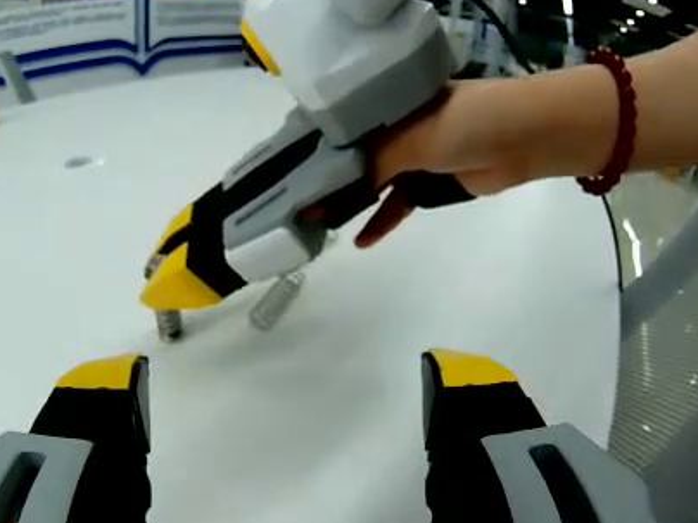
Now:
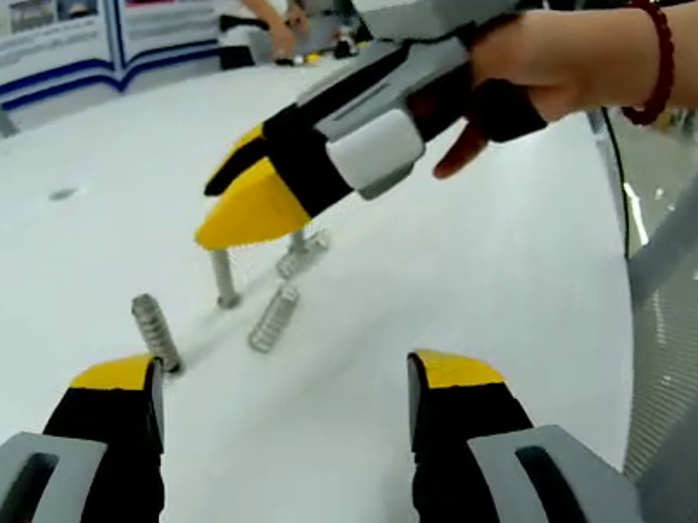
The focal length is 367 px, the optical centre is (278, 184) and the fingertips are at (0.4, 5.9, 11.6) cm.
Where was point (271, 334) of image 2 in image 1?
[272, 313]
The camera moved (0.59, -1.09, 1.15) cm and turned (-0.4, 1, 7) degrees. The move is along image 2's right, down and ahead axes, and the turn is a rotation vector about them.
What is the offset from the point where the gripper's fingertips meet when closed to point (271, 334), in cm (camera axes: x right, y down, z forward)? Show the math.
In image 1: (272, 313)
Lens distortion: too large to triangulate
Depth by eye ≈ 21.1 cm
Right of the camera ≈ -0.4 cm
Down from the camera ≈ 9.2 cm
Offset = (right, down, depth) − fingertips = (-0.4, 9.2, 21.1) − (0.4, 5.9, 11.6) = (-0.8, 3.3, 9.5) cm
Would the fingertips close on that exact spot? no
